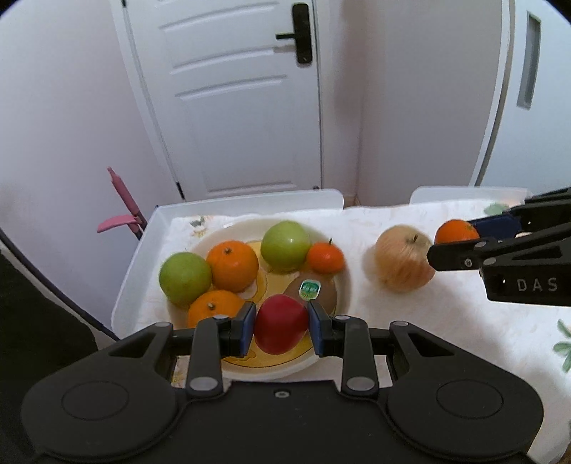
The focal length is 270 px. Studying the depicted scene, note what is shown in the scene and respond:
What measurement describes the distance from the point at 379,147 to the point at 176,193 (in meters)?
1.051

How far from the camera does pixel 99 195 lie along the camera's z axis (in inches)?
30.26

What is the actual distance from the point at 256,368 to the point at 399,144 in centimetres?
78.8

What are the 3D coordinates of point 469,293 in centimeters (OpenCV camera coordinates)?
(22.5, 5.7, 26.1)

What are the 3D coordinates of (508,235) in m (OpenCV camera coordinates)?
(0.155, -0.008, 0.135)

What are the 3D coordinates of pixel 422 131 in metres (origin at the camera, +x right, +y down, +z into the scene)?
(0.364, -0.300, 0.578)

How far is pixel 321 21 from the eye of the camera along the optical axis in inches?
29.90

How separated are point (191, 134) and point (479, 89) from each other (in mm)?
1152

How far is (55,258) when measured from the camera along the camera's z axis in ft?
1.803

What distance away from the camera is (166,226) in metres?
0.371

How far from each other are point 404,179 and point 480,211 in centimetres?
44.6

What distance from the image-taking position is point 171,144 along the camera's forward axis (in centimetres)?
115.7

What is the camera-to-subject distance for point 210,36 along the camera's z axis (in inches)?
31.39

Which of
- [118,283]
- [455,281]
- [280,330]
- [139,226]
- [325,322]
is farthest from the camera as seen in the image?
[118,283]

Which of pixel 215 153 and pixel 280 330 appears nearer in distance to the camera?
pixel 280 330

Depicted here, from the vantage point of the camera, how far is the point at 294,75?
3.100ft

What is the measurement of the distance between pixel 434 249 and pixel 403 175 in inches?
28.00

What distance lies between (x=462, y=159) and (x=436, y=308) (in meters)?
0.356

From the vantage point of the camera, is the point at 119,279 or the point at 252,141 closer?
the point at 119,279

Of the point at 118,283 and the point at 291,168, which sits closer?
the point at 118,283

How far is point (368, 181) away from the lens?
3.788 feet

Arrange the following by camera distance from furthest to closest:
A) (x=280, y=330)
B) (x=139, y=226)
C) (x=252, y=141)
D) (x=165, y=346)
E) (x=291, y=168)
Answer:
1. (x=291, y=168)
2. (x=252, y=141)
3. (x=139, y=226)
4. (x=280, y=330)
5. (x=165, y=346)

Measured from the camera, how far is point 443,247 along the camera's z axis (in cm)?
14.3
